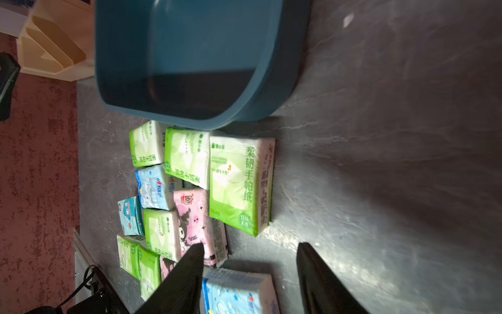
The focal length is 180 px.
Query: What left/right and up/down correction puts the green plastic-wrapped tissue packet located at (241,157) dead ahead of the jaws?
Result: Left: 0.6 cm, up: 2.1 cm
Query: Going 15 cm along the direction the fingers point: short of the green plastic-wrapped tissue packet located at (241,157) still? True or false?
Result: False
